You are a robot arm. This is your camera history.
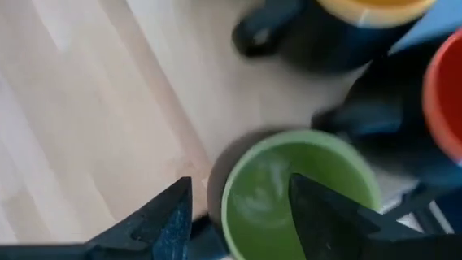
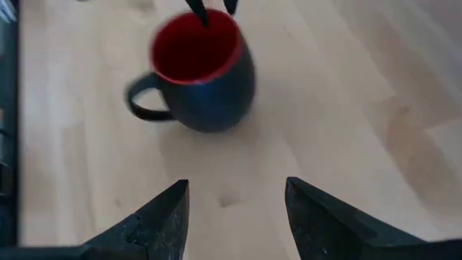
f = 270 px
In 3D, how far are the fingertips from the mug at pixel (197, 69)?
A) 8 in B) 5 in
A) 8 in
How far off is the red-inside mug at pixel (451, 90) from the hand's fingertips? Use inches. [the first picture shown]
5 in
